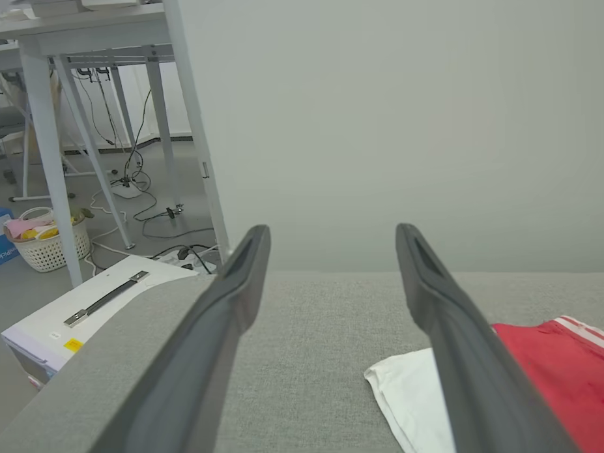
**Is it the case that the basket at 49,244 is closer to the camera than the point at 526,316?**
no

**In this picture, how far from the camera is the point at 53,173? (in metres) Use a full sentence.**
The depth of the point at 53,173 is 0.862 m.

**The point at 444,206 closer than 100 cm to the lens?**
yes

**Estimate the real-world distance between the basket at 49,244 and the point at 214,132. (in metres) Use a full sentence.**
Between the basket at 49,244 and the point at 214,132, the distance is 0.915 m.

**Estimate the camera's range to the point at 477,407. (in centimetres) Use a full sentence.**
The range from the camera to the point at 477,407 is 5.4 cm.

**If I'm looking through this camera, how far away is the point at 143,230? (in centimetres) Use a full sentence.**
In camera coordinates, the point at 143,230 has a depth of 142.1 cm.

